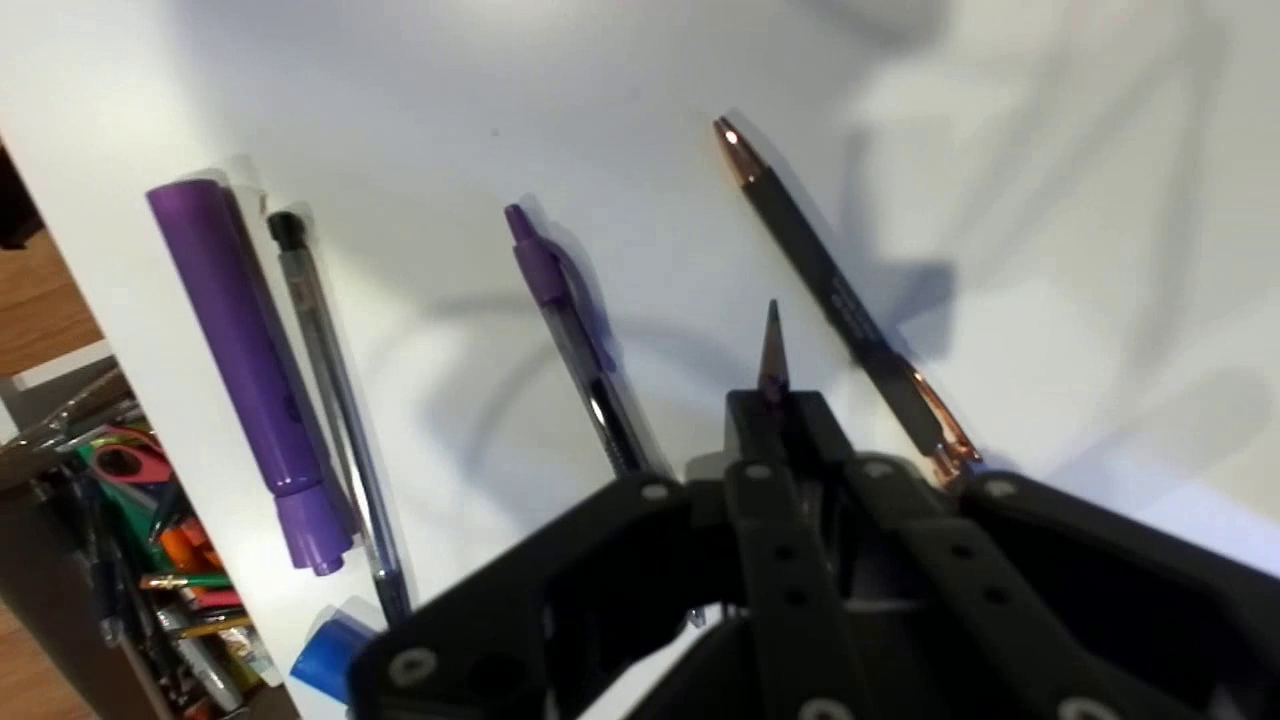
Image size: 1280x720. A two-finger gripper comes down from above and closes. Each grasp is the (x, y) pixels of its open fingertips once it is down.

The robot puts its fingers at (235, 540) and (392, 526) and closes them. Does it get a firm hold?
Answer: No

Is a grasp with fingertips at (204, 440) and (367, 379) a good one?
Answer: Yes

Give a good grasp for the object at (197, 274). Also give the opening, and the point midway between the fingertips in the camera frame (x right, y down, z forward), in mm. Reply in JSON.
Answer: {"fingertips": [[212, 399], [333, 366]], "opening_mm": 39, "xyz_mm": [-113, 6, 223]}

